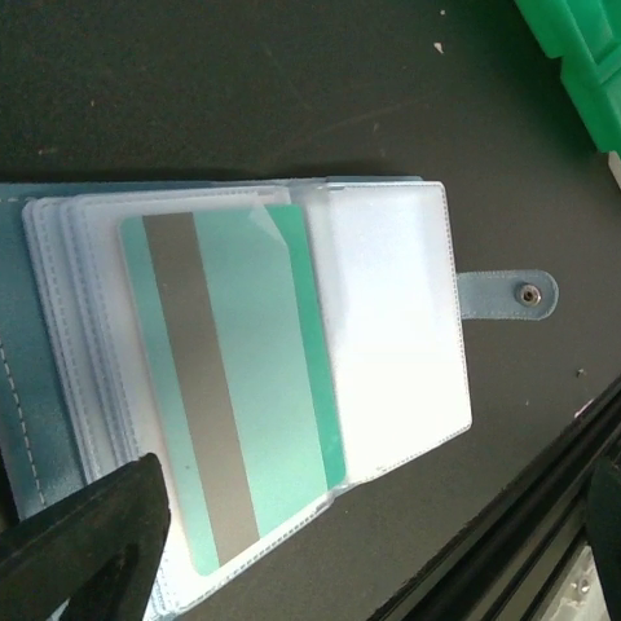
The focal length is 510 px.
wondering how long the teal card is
0.084 metres.
